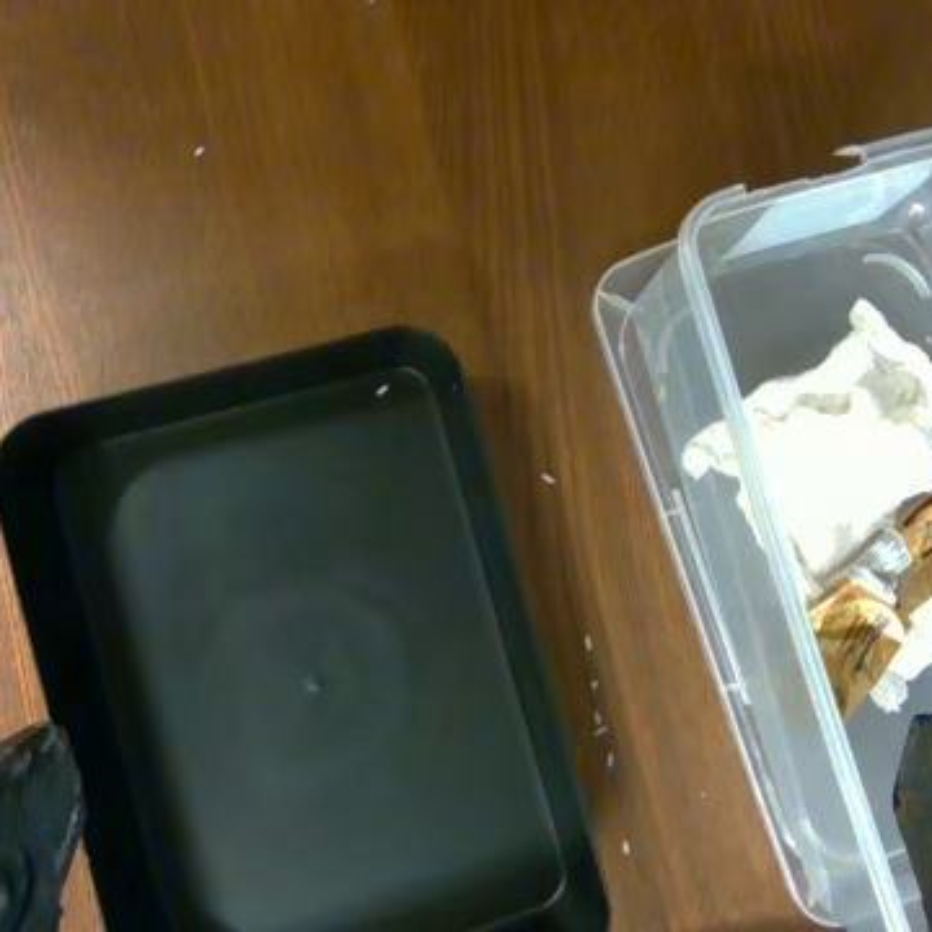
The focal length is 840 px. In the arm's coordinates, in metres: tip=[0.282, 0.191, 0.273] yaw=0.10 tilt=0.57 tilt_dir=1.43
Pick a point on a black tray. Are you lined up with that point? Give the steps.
Black tray: at (283, 638)
Going straight down, the gripper lands at: (399, 604)
Gap right in the picture ≈ -0.050 m
Gap up in the picture ≈ -0.015 m
Picture right, in the arm's axes = (cos(yaw), sin(yaw)) = (cos(0.10), sin(0.10)) = (0.995, 0.100)
Picture up, in the arm's axes = (-sin(yaw), cos(yaw)) = (-0.100, 0.995)
Move = gap right × picture right + gap up × picture up = -0.050 × (0.995, 0.100) + (-0.015) × (-0.100, 0.995) = (-0.048, -0.020) m
Goal = tip + move = (0.282, 0.191) + (-0.048, -0.020) = (0.234, 0.171) m
Distance to move = √((-0.048)² + (-0.020)²) = 0.052 m
Lined up (within 0.02 m)? 0.052 ≥ 0.02, so no
